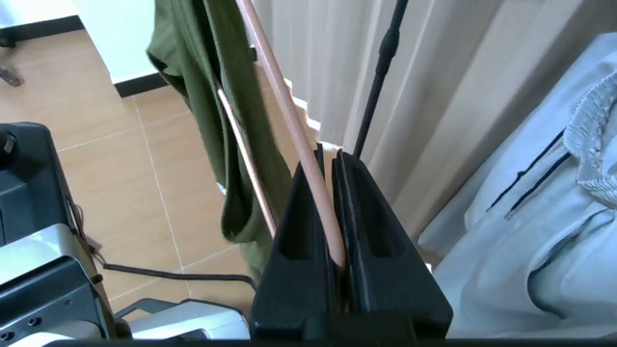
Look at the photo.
Depth of the point at column 173, row 153 from the viewer in inches? Just the number.
57.2

The point at column 189, row 198 is how far from the camera in inches? Just the number.
51.8

Find the depth of the point at column 426, row 147. Report lengths in inches. Just the number.
32.0

Is the point at column 201, row 326 nearer to the camera than the point at column 67, row 122, or the other way round?
point at column 201, row 326

